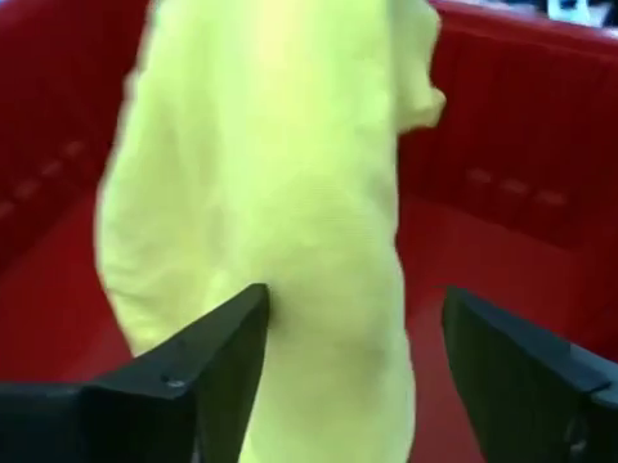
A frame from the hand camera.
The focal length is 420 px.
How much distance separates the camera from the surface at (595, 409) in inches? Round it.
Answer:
~2 inches.
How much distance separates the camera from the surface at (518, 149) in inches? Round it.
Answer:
~14 inches.
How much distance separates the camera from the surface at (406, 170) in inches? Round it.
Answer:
~17 inches.
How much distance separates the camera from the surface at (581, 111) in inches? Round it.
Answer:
~12 inches.
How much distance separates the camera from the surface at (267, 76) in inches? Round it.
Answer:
~5 inches.
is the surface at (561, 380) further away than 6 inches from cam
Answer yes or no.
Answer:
No.
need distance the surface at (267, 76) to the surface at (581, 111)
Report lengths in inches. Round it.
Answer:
~11 inches.
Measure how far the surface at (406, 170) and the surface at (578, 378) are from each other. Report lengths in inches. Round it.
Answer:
~15 inches.
